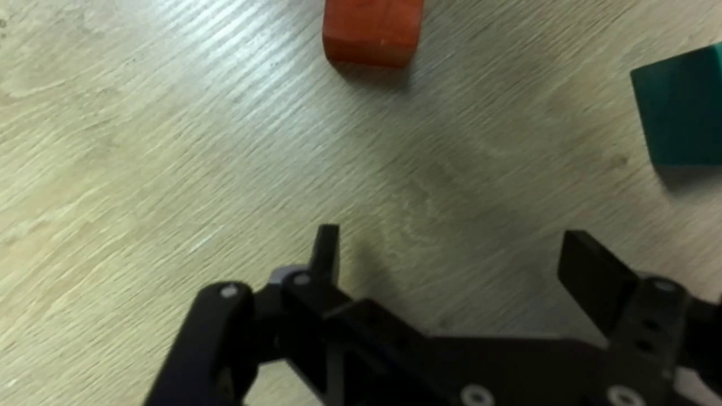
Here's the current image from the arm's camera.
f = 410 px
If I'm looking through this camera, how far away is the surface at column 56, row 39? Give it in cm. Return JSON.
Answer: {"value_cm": 19.6}
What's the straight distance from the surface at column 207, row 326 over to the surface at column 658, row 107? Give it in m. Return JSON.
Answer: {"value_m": 0.217}
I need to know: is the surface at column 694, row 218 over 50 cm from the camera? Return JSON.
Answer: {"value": false}
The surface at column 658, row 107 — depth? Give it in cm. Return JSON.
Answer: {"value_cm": 19.8}
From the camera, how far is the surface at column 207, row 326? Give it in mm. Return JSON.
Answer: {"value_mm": 95}
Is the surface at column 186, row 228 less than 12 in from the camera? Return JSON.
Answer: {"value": true}
